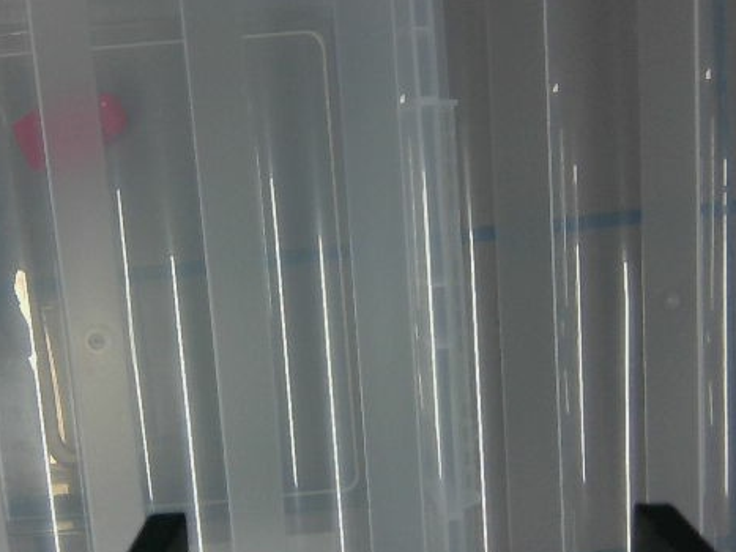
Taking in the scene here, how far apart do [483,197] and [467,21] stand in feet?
0.377

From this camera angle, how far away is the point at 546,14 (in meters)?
0.476

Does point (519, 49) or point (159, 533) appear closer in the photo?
point (159, 533)

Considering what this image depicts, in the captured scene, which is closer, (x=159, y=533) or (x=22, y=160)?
(x=159, y=533)

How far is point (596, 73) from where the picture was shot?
0.483 m

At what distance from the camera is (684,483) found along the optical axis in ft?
1.740

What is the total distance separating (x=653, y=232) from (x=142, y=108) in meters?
0.340

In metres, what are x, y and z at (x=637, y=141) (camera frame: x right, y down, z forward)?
(0.180, -0.090, 0.492)

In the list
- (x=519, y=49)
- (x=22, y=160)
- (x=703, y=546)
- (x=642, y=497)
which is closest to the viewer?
(x=703, y=546)

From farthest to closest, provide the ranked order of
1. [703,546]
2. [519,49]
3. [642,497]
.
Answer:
[642,497] → [519,49] → [703,546]

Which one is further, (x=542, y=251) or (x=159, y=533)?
(x=542, y=251)

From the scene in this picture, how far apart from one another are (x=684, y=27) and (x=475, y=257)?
0.203 metres

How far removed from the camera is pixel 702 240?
1.656 feet

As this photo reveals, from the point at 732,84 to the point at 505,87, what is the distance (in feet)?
0.501

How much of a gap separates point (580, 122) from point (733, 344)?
0.190m

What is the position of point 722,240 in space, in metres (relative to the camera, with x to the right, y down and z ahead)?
(0.242, -0.024, 0.506)

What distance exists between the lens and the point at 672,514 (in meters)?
0.138

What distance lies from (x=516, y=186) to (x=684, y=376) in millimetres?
180

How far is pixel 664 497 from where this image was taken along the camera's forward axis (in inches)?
20.91

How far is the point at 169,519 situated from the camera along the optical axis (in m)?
0.147

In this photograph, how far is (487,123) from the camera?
0.484m

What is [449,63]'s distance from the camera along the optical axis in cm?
47.6

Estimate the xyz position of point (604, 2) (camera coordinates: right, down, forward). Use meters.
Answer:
(0.154, -0.178, 0.477)
